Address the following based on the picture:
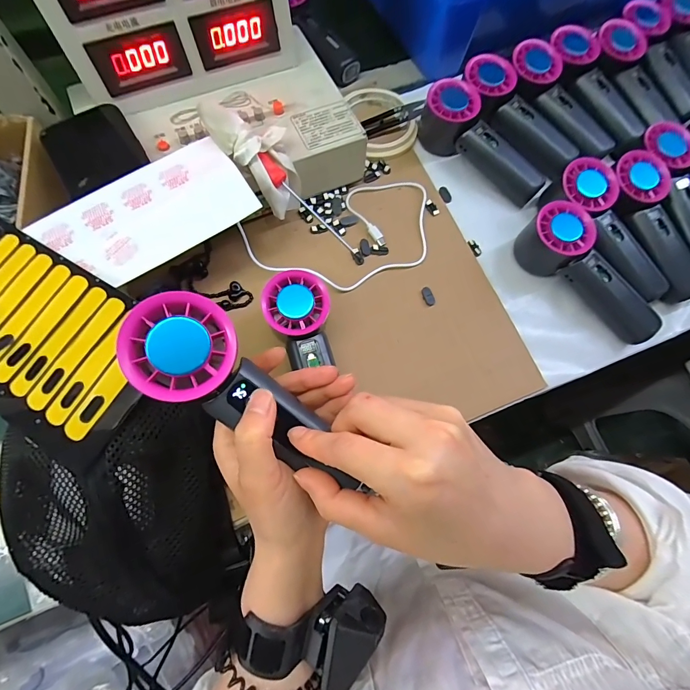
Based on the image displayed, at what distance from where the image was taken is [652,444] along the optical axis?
1.019 metres

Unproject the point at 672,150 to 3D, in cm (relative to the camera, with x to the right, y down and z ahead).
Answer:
(34.2, -20.3, 39.4)

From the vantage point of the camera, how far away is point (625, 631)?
0.708ft

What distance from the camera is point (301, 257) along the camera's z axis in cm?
40.1

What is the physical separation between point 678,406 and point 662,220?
1.701 feet

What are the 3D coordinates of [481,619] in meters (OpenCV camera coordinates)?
(0.093, 0.188, 0.258)

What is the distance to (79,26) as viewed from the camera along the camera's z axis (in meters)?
0.307

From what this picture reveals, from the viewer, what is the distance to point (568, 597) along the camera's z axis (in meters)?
0.250

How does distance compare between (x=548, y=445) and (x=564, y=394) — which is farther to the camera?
(x=548, y=445)

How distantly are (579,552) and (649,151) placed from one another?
40.6 cm

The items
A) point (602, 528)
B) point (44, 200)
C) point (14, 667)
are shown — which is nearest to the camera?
point (602, 528)

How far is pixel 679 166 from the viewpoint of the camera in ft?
1.268

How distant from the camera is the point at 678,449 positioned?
0.977 meters

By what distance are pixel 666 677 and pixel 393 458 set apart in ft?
0.616

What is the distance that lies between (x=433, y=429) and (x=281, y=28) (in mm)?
411

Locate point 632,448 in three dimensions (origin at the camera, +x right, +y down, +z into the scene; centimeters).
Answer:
(80.1, 28.9, 105.0)

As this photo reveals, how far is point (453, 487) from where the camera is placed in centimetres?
16.1

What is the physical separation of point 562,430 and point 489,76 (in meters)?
0.888

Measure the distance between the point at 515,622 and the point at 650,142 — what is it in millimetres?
471

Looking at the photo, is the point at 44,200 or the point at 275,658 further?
the point at 44,200

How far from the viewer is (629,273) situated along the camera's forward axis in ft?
1.211

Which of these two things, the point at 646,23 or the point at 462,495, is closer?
the point at 462,495

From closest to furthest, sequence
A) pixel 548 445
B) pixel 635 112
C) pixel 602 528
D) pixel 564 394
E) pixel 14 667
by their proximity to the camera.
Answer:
pixel 602 528 → pixel 635 112 → pixel 14 667 → pixel 564 394 → pixel 548 445
